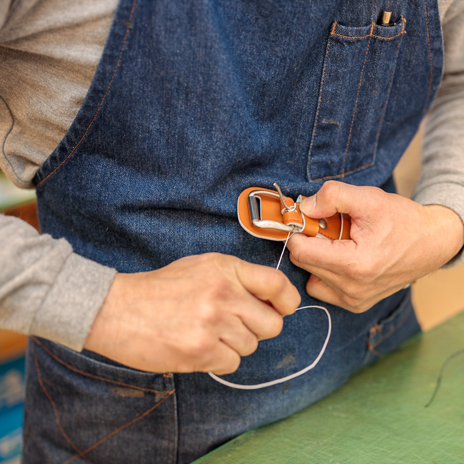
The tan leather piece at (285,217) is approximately 3 cm in width.
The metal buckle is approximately 3 cm in width.
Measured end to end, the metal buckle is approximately 5 cm.
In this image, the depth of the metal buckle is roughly 71 cm.
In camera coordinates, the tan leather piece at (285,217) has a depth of 72 cm.
